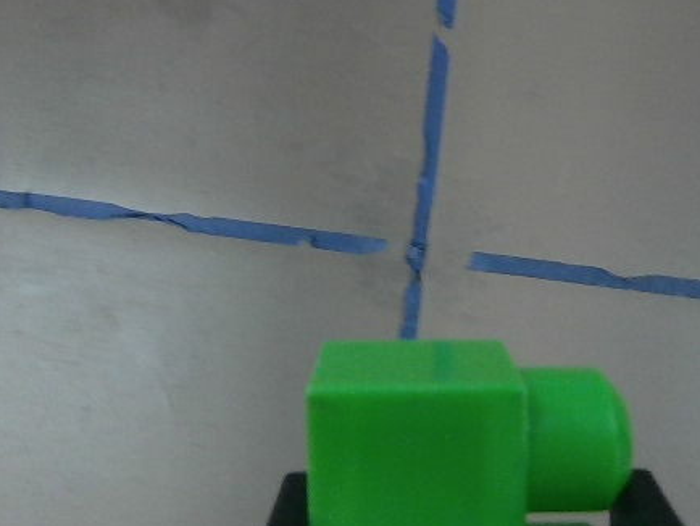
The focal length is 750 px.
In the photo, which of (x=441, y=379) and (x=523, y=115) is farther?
(x=523, y=115)

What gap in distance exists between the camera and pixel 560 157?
390 millimetres

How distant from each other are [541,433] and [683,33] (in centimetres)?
31.4

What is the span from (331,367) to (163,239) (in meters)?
0.297

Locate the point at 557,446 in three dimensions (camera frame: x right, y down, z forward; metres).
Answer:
(0.037, 0.033, 0.134)

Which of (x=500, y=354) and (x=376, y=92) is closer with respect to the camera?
(x=500, y=354)

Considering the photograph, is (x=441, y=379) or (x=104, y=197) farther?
(x=104, y=197)

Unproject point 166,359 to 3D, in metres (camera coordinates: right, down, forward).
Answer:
(-0.101, 0.053, 0.429)

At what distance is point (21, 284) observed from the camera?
0.431 m

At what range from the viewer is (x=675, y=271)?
393 mm

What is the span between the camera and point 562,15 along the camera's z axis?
378 millimetres

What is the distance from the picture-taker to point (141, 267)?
0.423 metres

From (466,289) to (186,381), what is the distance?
6.49 inches

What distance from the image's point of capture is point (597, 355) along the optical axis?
1.325ft

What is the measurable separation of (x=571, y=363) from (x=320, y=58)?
0.214 metres

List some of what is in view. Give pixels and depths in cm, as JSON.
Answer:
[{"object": "green block", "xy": [439, 497], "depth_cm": 12.9}]

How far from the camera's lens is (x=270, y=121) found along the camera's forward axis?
40.3cm

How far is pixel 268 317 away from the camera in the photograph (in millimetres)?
419
